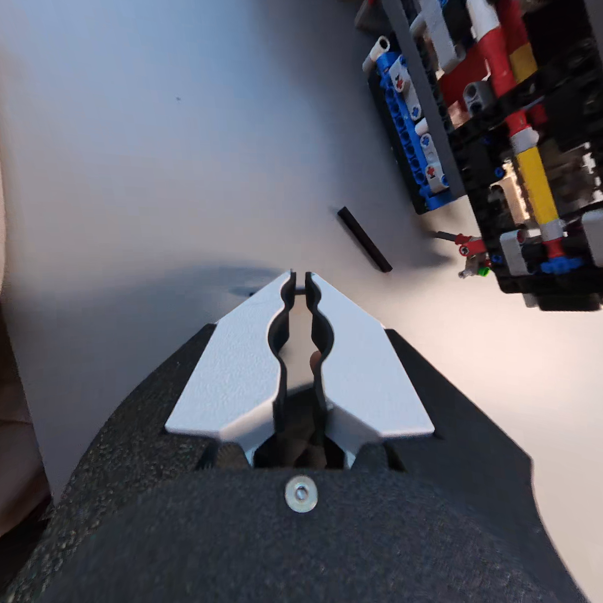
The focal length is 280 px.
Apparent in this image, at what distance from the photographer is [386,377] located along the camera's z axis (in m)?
0.077

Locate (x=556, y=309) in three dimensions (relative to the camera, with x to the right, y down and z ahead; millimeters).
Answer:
(113, 3, 121)

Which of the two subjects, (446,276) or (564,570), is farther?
(446,276)

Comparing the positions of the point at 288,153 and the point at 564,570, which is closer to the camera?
the point at 564,570

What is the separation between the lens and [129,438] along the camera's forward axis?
6.2cm

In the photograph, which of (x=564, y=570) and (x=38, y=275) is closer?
(x=564, y=570)

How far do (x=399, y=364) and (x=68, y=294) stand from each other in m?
0.163

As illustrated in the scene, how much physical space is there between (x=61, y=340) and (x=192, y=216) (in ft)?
0.304

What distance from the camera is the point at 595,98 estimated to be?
0.090 metres

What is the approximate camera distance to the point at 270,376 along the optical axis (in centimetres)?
7.7

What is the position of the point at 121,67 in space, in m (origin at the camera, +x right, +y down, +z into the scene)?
(-0.095, -0.124, 0.147)

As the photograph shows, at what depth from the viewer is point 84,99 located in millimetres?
144

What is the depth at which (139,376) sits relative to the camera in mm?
150

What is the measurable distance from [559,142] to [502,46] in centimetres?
4.5

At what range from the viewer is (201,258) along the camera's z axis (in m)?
0.156

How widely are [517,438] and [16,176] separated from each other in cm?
34.1

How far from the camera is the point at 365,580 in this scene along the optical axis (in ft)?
0.133
